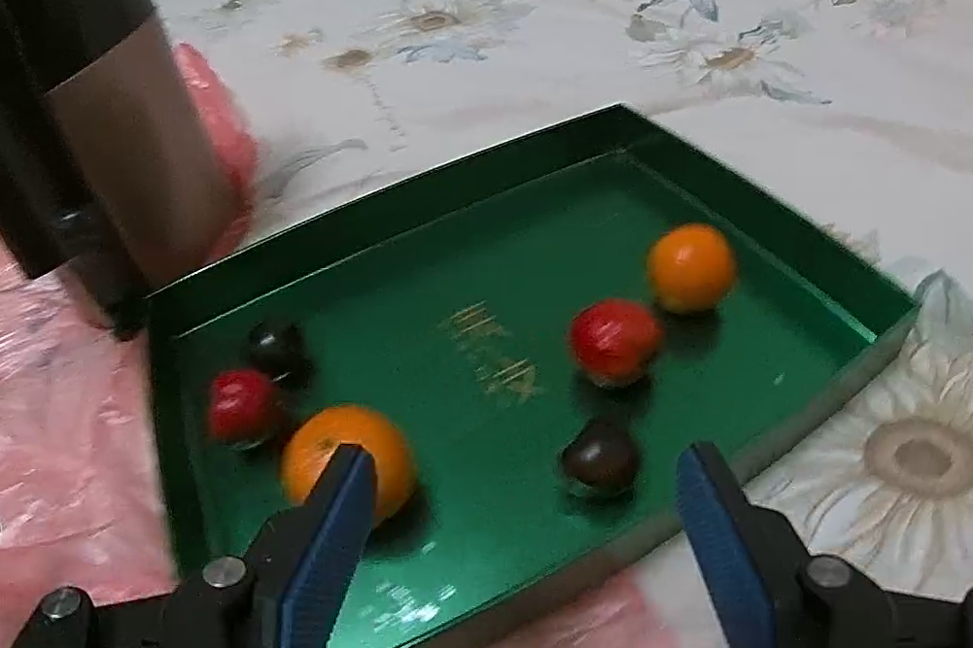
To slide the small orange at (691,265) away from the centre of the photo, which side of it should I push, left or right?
Left.
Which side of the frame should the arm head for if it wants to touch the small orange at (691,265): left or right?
Right.
